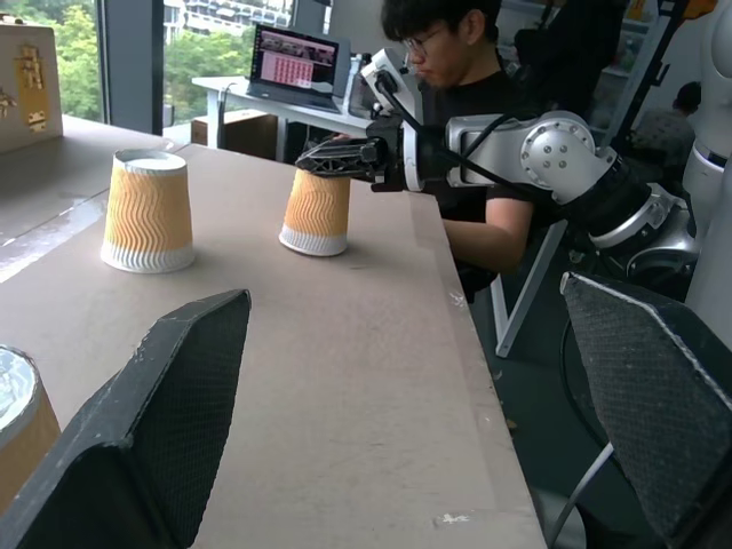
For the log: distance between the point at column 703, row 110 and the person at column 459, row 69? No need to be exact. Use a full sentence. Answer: The real-world distance between the point at column 703, row 110 and the person at column 459, row 69 is approximately 70 centimeters.
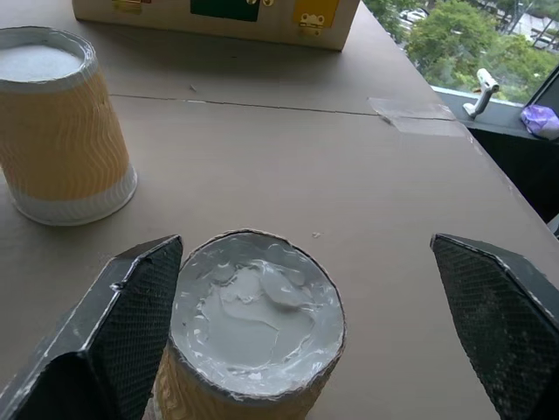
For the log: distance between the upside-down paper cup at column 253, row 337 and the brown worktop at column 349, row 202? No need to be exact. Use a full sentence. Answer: The real-world distance between the upside-down paper cup at column 253, row 337 and the brown worktop at column 349, row 202 is approximately 16 centimeters.
